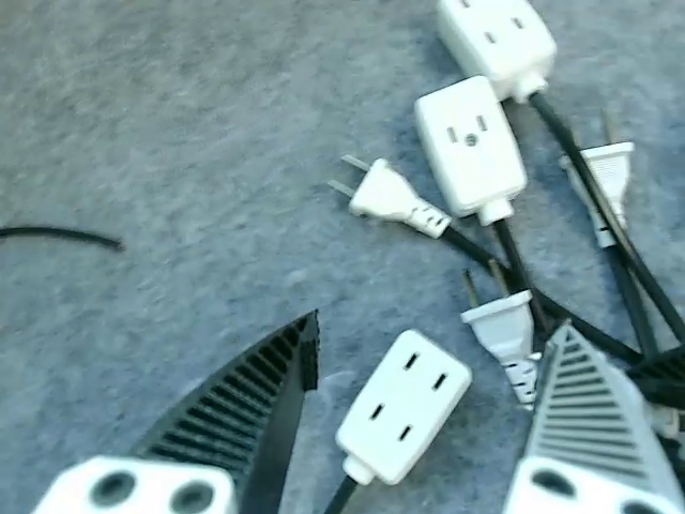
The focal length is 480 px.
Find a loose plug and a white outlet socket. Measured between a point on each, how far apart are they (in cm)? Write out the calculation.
Loose plug: at (391, 199), depth ≈ 19.8 cm
White outlet socket: at (404, 407), depth ≈ 16.8 cm
Gap in the image plane ≈ 7.6 cm
Depth gap = 19.8 − 16.8 = 3.0 cm
Distance = √(gap in the image plane² + depth gap²) = √(7.6² + 3.0²) = 8.2 cm
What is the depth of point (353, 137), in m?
0.218
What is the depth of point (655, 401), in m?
0.137
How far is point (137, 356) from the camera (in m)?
0.212
